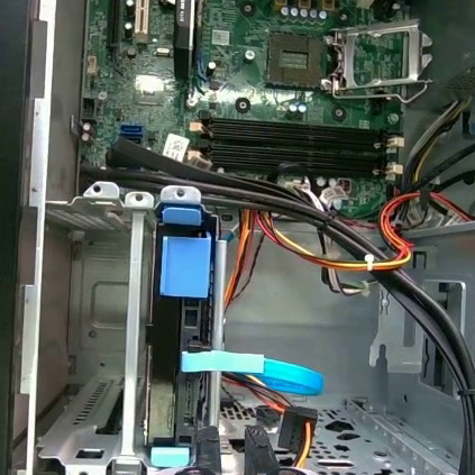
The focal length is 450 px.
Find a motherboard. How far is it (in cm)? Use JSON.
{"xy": [218, 82], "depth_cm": 33.5}
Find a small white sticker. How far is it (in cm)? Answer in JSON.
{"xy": [177, 144], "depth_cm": 26.4}
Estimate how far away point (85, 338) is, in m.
0.34
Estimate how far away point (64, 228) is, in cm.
31.1
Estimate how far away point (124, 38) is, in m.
0.33
